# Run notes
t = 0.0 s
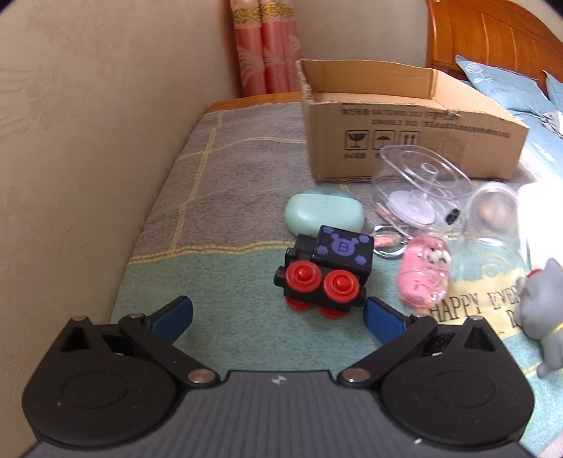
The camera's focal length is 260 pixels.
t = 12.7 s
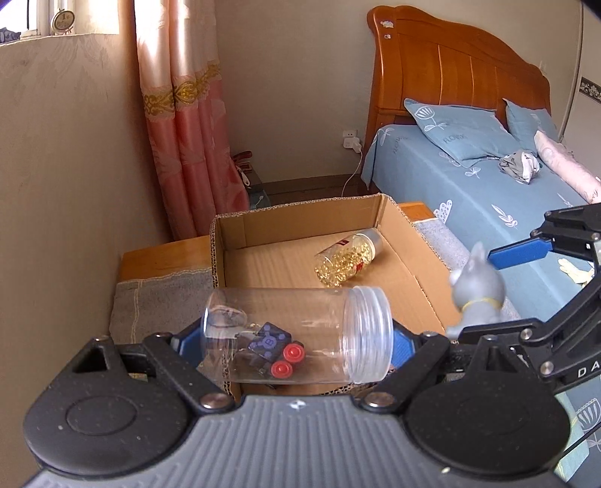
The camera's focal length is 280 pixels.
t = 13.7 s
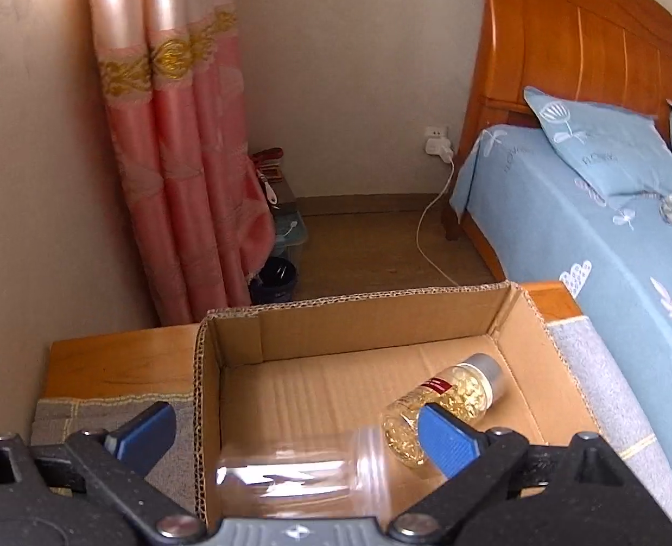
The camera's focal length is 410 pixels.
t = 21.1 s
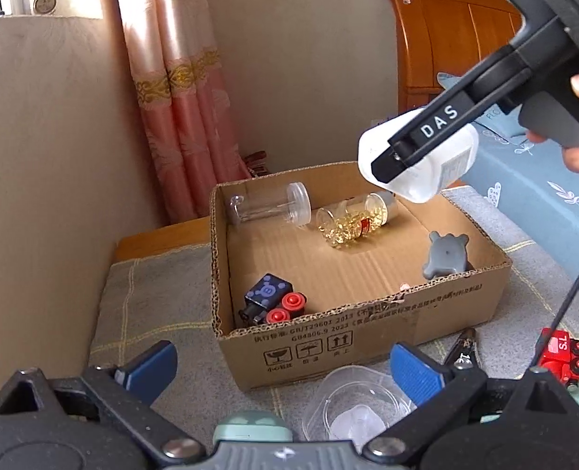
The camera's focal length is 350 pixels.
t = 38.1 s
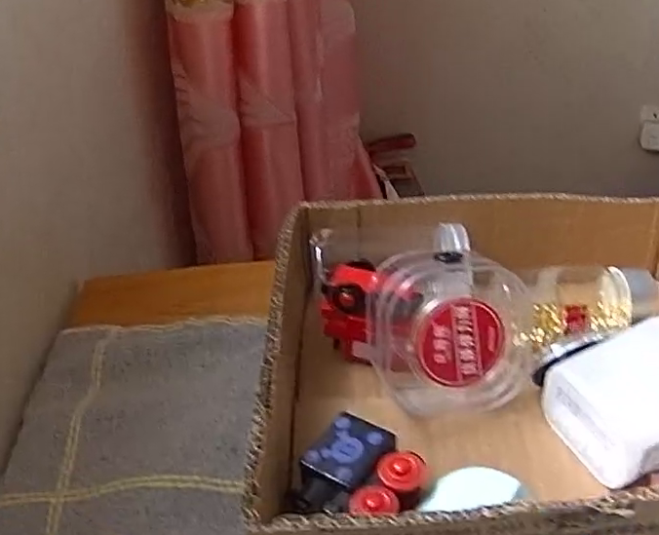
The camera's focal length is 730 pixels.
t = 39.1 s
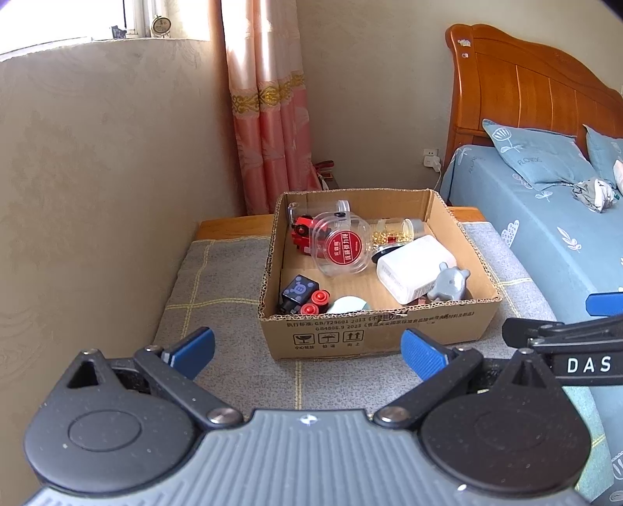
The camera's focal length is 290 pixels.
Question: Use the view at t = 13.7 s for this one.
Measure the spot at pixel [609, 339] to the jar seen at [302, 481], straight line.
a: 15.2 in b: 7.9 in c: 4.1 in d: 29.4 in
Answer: d: 29.4 in

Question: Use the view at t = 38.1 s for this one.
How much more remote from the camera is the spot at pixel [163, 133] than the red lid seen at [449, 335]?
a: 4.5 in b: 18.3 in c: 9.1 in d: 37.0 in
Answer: b: 18.3 in

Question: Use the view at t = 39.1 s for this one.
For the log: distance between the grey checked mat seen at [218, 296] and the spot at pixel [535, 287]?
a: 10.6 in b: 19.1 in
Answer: b: 19.1 in

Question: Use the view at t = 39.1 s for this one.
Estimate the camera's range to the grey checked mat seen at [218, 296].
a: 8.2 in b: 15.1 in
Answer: b: 15.1 in

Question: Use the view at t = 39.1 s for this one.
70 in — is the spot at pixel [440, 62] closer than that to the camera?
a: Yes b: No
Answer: a: Yes

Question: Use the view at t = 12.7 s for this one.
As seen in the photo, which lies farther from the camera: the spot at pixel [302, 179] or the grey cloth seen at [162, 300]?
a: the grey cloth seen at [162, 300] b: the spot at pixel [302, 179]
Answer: b: the spot at pixel [302, 179]

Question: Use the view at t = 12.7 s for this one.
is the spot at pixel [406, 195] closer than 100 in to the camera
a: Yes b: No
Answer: a: Yes

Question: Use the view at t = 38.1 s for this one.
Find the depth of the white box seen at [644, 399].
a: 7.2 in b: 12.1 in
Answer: b: 12.1 in

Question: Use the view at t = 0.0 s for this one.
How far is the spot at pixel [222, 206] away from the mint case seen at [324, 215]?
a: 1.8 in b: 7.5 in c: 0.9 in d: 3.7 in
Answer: d: 3.7 in

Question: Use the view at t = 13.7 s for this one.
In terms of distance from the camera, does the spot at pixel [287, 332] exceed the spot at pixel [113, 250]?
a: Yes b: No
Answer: b: No

